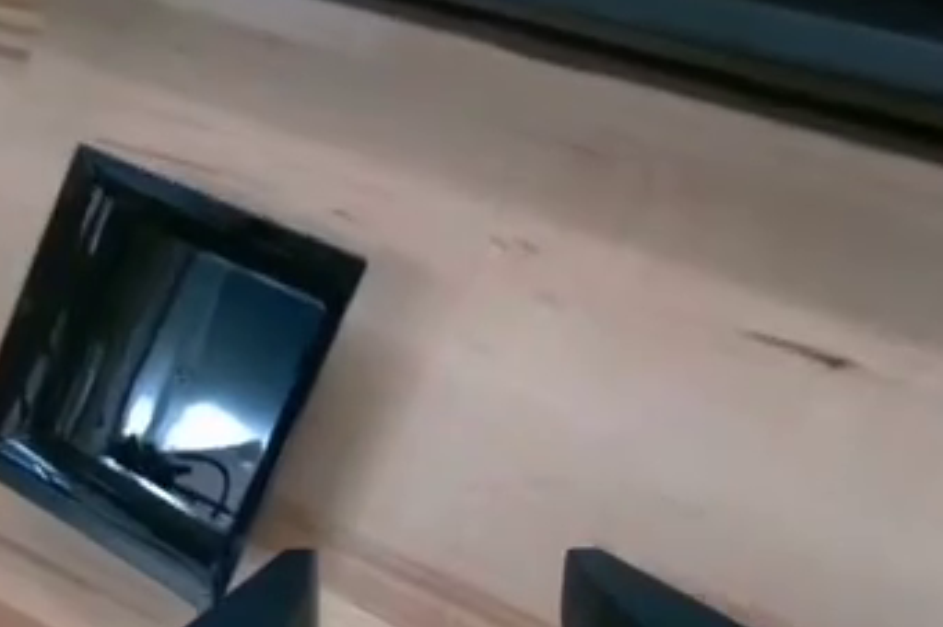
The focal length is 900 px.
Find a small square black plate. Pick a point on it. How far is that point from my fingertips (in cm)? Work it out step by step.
Where the fingertips would meet: pixel (456, 581), depth ≈ 10.9 cm
Small square black plate: pixel (181, 299), depth ≈ 16.0 cm
Ahead = object depth − fingertip depth = 16.0 − 10.9 = 5.1 cm
Right of the fingertips ≈ -4.4 cm
Down from the fingertips ≈ -4.2 cm
Total distance = √(ahead² + right² + down²) = √(5.1² + (-4.4)² + (-4.2)²) = 7.9 cm
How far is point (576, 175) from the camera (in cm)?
14.3
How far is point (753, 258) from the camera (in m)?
0.133
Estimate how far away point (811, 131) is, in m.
0.130
